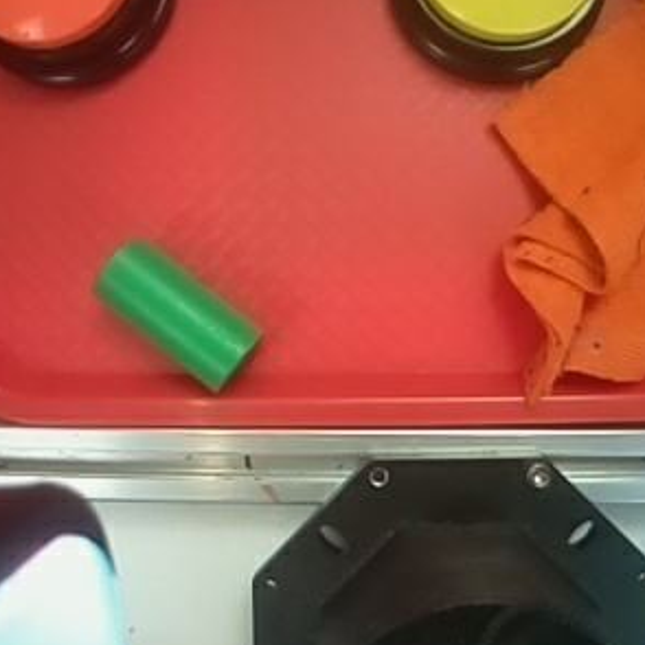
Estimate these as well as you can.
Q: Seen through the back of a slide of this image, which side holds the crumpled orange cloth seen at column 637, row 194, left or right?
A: Left
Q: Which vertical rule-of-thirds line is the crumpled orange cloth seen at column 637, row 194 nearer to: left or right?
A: Right
